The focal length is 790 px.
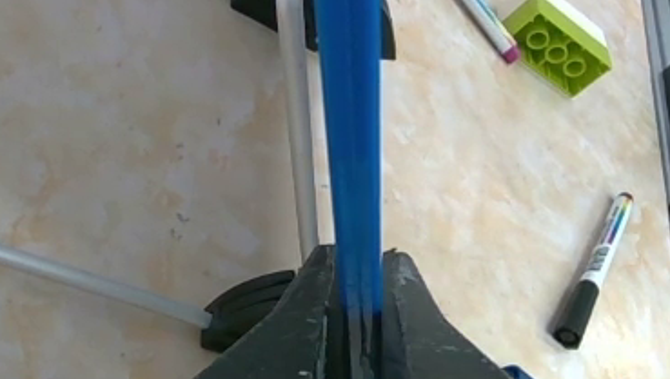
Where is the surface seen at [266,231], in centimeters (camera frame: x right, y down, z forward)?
(-2.3, 1.4, 26.6)

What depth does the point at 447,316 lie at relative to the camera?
0.303 m

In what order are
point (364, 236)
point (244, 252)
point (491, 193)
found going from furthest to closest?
point (491, 193) > point (244, 252) > point (364, 236)

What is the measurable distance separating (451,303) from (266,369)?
228 mm

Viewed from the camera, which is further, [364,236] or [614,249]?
[614,249]

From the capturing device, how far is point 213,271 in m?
0.244

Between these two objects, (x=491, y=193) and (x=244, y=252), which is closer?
(x=244, y=252)

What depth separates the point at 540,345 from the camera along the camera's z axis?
32.9cm

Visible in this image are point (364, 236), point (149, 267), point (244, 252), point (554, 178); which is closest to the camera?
point (364, 236)

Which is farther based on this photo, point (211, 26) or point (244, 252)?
point (211, 26)

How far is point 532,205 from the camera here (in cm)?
38.7

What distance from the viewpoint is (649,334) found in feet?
1.286

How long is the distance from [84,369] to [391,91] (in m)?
0.202

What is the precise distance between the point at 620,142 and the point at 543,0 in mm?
111

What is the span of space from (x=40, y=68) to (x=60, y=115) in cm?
1.7

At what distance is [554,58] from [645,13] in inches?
10.25

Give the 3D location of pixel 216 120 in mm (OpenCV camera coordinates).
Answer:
(-41, -24, 278)

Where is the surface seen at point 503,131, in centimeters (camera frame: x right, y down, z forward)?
(8.8, -3.0, 40.6)

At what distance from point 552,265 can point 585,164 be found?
102mm

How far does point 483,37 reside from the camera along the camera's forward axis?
450 millimetres

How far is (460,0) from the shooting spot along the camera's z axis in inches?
17.95

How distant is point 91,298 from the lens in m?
0.213

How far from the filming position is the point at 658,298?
0.418m
